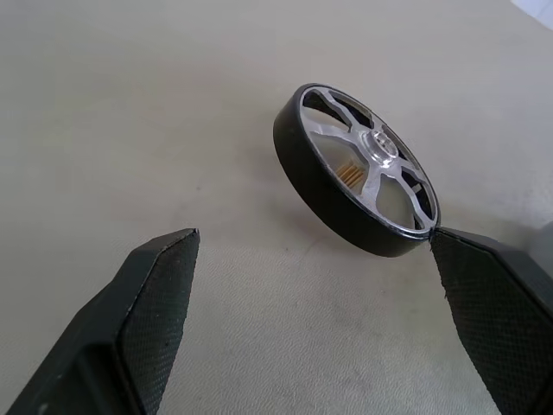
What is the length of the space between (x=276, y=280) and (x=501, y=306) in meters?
0.076

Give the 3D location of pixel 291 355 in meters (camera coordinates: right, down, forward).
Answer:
(0.005, 0.049, 0.114)

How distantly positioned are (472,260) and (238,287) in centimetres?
7.6

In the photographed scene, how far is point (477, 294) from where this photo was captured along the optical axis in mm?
77

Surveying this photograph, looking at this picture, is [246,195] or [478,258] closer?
[478,258]

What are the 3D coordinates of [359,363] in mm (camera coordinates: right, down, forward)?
(29, 54, 119)

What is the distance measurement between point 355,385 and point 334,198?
6.7 centimetres

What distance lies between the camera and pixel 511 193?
21.3 centimetres

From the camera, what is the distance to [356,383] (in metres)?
0.115

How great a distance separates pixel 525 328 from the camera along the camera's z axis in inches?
2.46

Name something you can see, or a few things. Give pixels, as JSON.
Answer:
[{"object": "rotor", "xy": [359, 181]}]

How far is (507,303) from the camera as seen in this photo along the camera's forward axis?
0.067m

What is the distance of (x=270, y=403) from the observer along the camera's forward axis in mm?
103

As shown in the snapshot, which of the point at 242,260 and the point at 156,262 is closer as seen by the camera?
the point at 156,262

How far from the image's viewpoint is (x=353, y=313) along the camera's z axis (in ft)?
0.427

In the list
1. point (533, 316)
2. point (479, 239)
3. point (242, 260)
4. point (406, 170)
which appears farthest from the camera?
point (406, 170)

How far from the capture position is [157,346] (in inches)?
2.74
